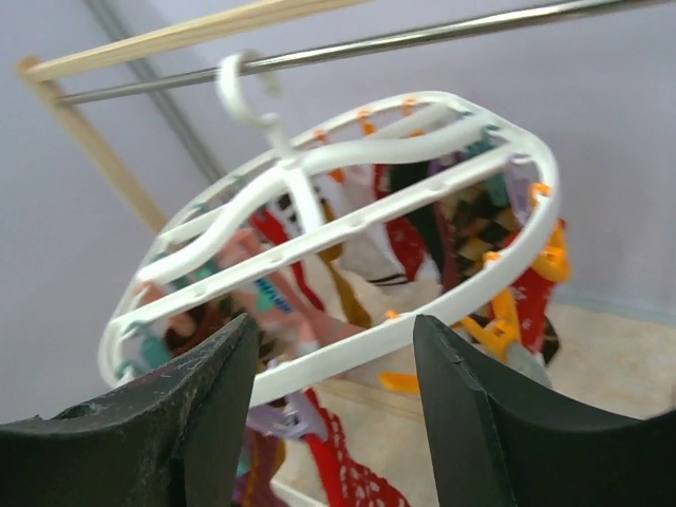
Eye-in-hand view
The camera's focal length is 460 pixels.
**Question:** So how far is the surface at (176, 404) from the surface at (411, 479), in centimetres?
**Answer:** About 62.9cm.

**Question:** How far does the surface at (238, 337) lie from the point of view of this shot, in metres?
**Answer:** About 0.119m.

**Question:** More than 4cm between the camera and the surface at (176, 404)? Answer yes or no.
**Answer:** Yes.

